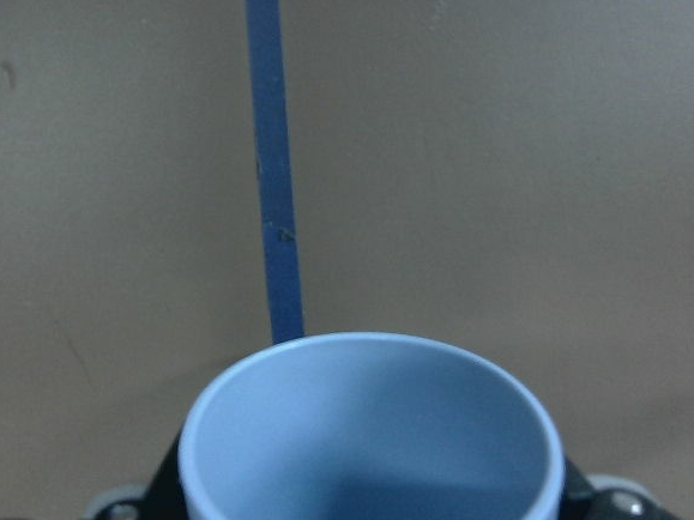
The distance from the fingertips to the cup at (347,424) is 1.9 centimetres.
